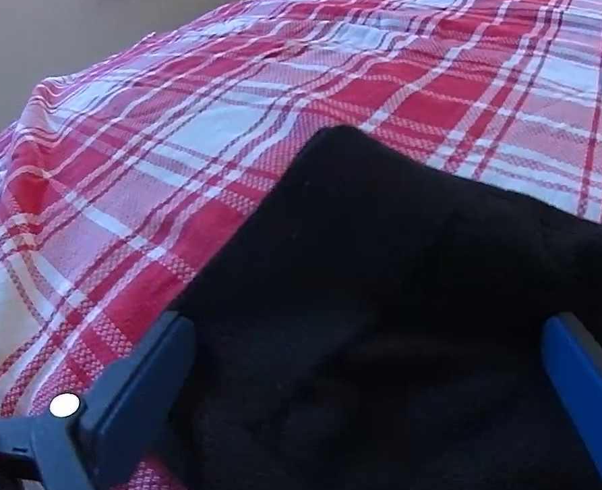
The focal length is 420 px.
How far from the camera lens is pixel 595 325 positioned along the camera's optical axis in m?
0.094

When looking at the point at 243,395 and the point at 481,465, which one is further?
the point at 243,395

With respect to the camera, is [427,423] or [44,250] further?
[44,250]

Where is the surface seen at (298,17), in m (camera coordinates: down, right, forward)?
(-0.227, -0.009, 0.371)

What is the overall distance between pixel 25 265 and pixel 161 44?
0.321 m

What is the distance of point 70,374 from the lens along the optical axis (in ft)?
0.424

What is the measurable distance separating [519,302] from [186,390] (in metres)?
0.095

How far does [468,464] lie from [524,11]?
0.405m

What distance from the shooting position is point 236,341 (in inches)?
4.48

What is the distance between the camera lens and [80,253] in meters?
0.174

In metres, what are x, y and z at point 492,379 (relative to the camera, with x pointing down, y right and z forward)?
(0.037, 0.049, 0.097)

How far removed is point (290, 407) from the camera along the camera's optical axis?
0.104m

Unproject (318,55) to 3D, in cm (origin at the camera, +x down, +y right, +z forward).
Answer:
(-13.7, 1.0, 27.7)

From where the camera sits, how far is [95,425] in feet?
0.215

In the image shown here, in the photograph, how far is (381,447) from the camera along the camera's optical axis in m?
0.095

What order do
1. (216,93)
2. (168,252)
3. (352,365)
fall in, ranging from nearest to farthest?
(352,365)
(168,252)
(216,93)

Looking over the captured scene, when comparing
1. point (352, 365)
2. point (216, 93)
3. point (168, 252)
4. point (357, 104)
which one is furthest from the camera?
point (216, 93)

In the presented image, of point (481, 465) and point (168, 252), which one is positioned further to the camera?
point (168, 252)

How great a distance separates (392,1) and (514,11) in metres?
0.134

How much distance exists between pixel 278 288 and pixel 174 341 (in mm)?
32

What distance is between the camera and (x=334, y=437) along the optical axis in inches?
3.85

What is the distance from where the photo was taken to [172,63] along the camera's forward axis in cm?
31.5

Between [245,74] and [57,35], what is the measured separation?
111.4 centimetres
